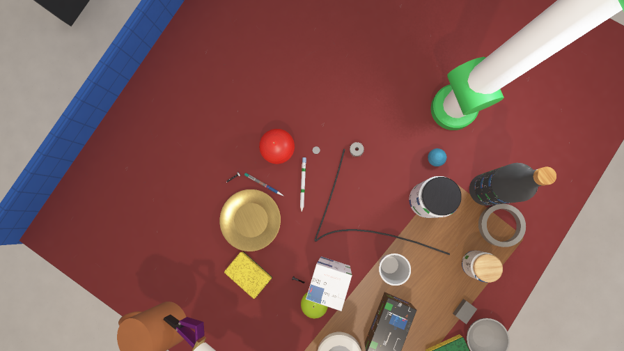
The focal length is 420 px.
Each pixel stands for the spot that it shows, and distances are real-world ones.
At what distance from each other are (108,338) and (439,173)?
150.9 centimetres

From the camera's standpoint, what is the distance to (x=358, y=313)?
987 millimetres

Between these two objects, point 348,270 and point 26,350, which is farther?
point 26,350

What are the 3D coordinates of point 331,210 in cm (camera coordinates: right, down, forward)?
(4.6, 8.5, 101.8)

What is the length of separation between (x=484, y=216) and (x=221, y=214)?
0.618 metres

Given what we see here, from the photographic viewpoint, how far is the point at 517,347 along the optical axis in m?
1.621

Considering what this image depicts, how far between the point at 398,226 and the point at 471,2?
0.587m

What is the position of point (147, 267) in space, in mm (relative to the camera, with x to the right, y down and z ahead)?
(-404, 226, 1034)

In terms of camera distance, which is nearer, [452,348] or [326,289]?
[326,289]

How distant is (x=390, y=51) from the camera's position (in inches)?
41.38

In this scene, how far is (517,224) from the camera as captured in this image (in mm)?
976

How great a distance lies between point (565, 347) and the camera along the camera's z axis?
5.280 feet

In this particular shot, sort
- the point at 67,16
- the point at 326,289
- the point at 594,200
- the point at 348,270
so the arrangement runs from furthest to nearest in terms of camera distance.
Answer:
1. the point at 67,16
2. the point at 594,200
3. the point at 348,270
4. the point at 326,289

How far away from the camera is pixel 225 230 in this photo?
1017 millimetres

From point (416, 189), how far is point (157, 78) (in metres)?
0.705

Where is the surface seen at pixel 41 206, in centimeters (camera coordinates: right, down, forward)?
(-68.4, 7.8, 106.6)

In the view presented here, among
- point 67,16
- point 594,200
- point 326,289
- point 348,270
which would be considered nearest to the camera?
point 326,289

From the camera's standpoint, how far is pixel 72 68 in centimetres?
187.6

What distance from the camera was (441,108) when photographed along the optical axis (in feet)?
3.253

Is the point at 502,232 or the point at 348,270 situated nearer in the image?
the point at 348,270

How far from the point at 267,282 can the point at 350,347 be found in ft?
0.781

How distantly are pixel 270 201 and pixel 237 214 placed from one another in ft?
0.287

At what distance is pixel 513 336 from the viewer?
1626 millimetres
